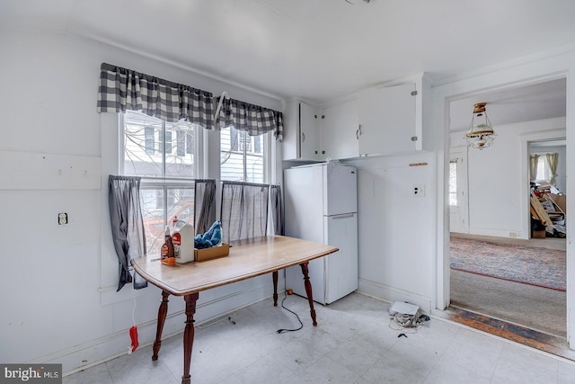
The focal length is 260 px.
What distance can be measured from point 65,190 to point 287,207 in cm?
209

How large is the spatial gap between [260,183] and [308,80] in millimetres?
1238

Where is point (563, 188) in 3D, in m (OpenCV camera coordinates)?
(8.49, -0.11, 7.91)

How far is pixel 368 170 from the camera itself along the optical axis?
3.12m

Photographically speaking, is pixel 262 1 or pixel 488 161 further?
pixel 488 161

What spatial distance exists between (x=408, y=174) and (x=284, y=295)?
6.57 feet

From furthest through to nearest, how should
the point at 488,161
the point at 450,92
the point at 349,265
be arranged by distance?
the point at 488,161 → the point at 349,265 → the point at 450,92

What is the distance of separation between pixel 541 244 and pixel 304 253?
5928mm

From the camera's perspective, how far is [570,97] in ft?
6.51

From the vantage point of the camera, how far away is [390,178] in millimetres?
2941

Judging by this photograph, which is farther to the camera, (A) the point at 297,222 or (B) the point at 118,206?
(A) the point at 297,222

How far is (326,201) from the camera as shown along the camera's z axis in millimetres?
2768

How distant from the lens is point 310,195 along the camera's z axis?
115 inches

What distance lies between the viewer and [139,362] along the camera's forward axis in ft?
6.13

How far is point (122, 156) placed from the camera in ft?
6.72

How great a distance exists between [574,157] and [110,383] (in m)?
3.68

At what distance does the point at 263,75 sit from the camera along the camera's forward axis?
2.54 m

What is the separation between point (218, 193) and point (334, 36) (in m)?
1.70

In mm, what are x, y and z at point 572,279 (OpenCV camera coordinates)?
(2212, 676, 1996)

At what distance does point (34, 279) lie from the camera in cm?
167

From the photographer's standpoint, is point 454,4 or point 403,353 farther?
point 403,353

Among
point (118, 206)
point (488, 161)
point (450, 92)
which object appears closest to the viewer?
point (118, 206)

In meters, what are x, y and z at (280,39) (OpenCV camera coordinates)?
(-0.05, -1.12, 1.89)
